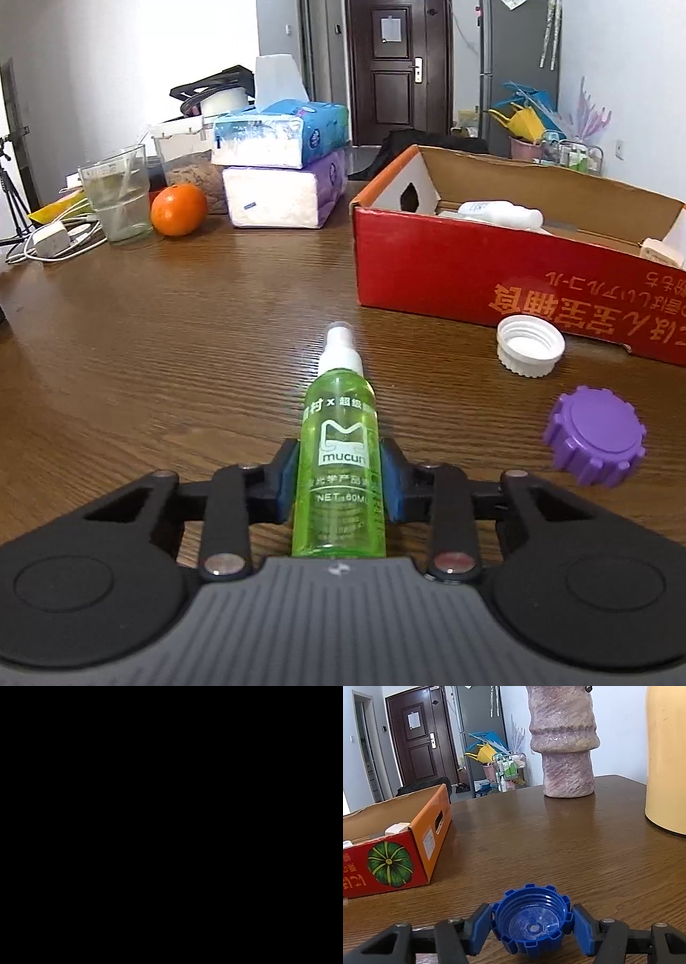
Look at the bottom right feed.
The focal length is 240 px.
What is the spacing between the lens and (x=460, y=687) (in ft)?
8.314

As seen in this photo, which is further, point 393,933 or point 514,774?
point 514,774

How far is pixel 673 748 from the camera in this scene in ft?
0.808

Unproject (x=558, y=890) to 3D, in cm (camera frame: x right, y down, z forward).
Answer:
(4.1, 6.2, 21.9)

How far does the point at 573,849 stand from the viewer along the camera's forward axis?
28.3 centimetres

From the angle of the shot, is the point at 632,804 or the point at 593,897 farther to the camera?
the point at 632,804

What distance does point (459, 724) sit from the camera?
2698 mm

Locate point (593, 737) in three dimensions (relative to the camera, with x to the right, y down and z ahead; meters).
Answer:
(0.146, -0.170, 0.421)

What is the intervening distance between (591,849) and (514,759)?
1746 millimetres

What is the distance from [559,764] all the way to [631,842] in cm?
22.6

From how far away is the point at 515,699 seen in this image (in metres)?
1.952

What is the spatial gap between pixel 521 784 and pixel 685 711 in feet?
6.018

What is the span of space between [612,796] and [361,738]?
3.760m

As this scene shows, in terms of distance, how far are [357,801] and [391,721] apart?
86.42 inches

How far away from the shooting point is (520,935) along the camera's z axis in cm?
13.0

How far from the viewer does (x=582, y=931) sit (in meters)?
0.101

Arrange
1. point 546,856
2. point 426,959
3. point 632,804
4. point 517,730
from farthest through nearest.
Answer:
point 517,730 > point 632,804 > point 546,856 > point 426,959

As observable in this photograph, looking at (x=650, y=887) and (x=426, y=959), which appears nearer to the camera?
(x=426, y=959)

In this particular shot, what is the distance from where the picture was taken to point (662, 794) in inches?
11.04

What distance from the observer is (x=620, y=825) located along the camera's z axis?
1.055 feet

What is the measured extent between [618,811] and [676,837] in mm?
117

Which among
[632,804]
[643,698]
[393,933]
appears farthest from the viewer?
[643,698]

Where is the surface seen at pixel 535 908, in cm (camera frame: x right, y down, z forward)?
(1.3, 5.2, 14.5)
